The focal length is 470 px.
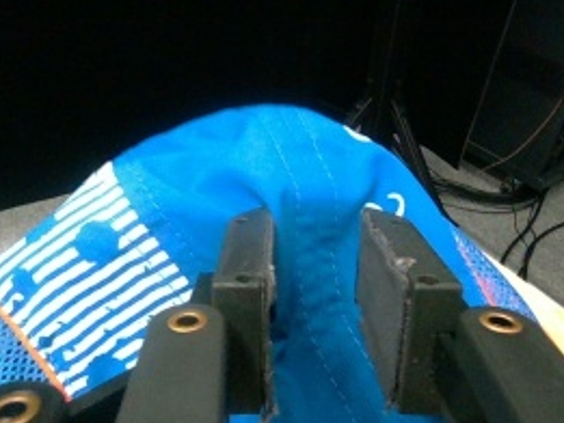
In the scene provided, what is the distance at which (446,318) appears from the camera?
0.075 meters

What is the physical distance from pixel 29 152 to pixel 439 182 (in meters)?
1.249

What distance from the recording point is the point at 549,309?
45.2 cm

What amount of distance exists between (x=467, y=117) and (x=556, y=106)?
23.6 centimetres

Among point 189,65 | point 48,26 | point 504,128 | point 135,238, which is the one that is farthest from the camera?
point 504,128

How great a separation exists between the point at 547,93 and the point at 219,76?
0.877 m

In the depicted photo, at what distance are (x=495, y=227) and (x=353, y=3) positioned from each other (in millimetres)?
811

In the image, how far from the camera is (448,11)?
4.373ft

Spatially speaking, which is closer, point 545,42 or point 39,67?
point 39,67

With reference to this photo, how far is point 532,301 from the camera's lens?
458 millimetres

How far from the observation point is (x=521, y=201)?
1.616 metres

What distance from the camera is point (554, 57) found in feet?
3.999

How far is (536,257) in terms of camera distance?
139.7 cm

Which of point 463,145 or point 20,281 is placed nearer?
point 20,281

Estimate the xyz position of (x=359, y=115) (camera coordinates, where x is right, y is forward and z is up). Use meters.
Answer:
(0.248, 1.524, 0.307)

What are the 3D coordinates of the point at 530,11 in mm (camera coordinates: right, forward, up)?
(622, 1205, 500)

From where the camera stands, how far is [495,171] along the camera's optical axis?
1.603 metres

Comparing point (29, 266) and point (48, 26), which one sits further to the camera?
point (48, 26)

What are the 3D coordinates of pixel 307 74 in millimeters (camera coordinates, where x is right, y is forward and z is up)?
(76, 1405, 404)

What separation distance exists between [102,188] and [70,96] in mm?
1036

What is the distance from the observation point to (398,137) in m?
1.541

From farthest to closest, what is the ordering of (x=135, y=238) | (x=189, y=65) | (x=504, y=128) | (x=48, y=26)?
(x=504, y=128), (x=189, y=65), (x=48, y=26), (x=135, y=238)

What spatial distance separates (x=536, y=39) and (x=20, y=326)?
4.552 ft
